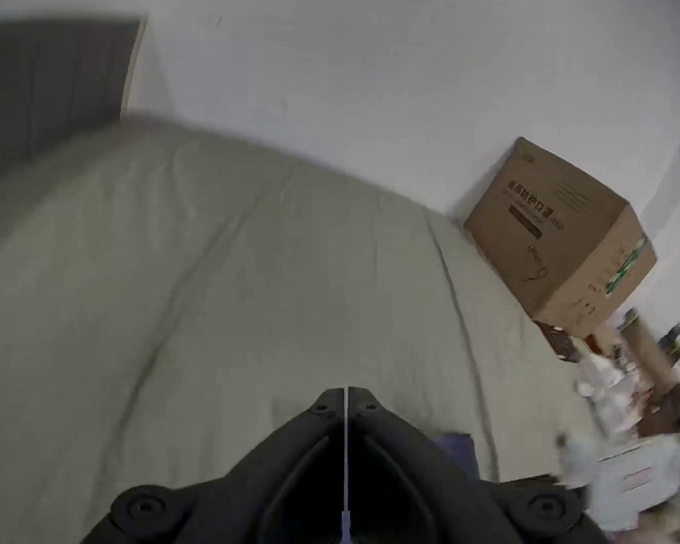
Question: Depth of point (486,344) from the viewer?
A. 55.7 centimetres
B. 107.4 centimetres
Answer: A. 55.7 centimetres

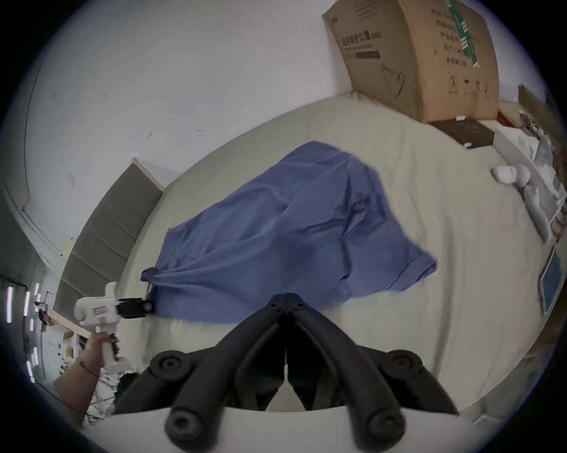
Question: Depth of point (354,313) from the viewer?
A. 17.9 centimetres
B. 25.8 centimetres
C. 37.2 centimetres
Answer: A. 17.9 centimetres

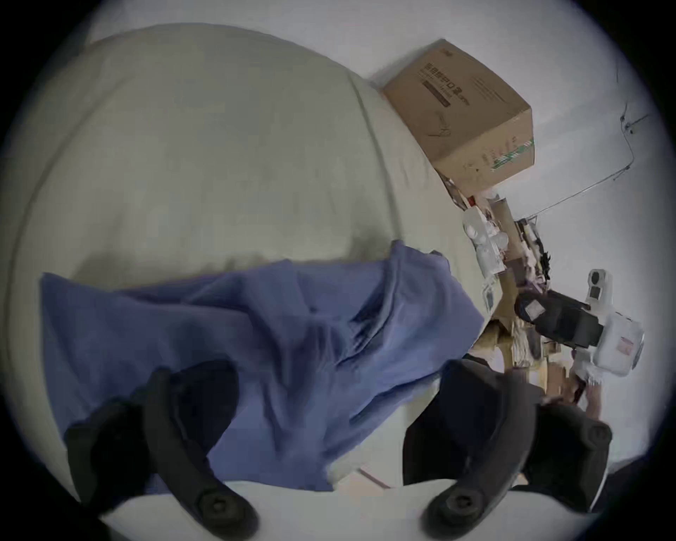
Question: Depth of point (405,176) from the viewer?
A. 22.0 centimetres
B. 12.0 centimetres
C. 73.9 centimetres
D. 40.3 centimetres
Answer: D. 40.3 centimetres

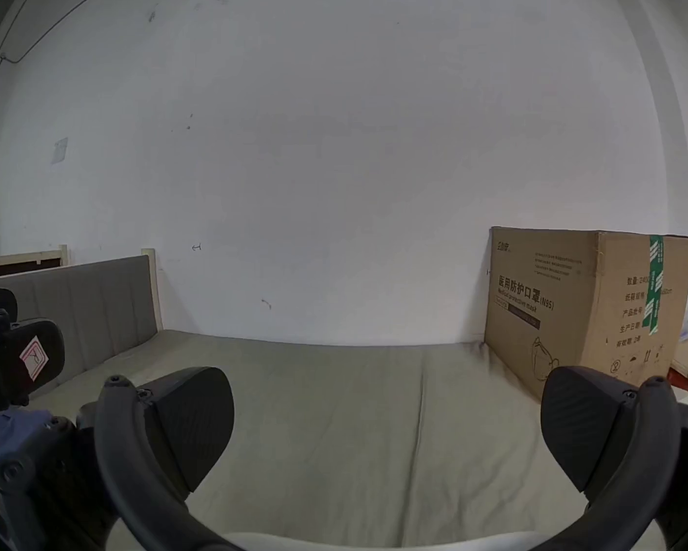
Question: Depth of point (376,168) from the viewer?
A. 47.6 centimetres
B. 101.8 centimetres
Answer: B. 101.8 centimetres

